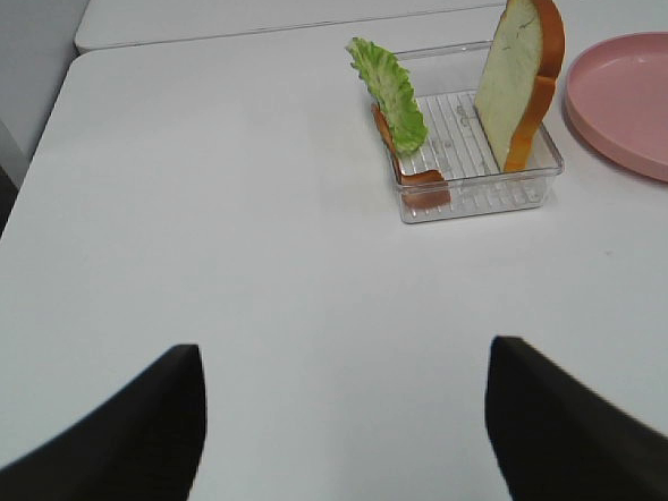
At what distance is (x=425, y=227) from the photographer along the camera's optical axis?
0.47 m

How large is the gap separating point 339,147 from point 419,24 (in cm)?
23.7

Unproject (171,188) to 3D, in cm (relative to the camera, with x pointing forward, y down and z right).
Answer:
(52.1, -5.7, -15.0)

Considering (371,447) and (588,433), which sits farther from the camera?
(371,447)

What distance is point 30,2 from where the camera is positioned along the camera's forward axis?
0.61 m

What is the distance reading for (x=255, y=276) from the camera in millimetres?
451

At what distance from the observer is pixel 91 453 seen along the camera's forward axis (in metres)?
0.08

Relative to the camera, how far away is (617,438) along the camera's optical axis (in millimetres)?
79

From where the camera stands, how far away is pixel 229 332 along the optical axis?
0.42 metres

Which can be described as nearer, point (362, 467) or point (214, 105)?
point (362, 467)

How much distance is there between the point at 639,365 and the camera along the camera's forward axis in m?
0.38

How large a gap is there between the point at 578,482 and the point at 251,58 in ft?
2.09

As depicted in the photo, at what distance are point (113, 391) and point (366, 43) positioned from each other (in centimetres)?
35.6

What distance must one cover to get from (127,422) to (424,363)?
1.063 feet

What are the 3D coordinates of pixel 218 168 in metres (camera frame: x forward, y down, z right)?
(0.534, -0.079, -0.110)

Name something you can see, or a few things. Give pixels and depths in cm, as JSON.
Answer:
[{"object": "lettuce", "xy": [390, 94], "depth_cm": 50.6}]

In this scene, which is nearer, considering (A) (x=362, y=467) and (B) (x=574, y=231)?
(A) (x=362, y=467)

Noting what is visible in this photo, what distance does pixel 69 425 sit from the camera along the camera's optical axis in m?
0.38
